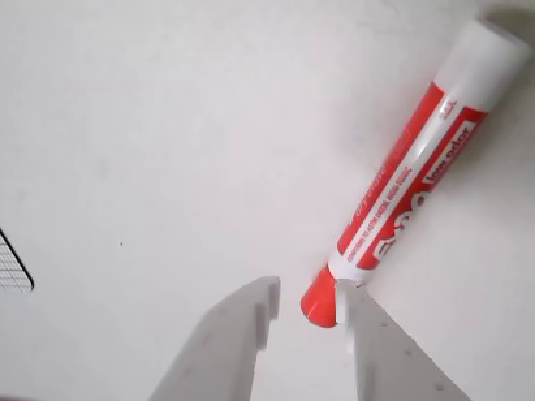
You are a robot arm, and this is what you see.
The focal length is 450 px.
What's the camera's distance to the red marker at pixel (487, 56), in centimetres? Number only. 10.1
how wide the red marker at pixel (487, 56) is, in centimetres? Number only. 1.4
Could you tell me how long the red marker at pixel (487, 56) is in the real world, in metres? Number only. 0.100
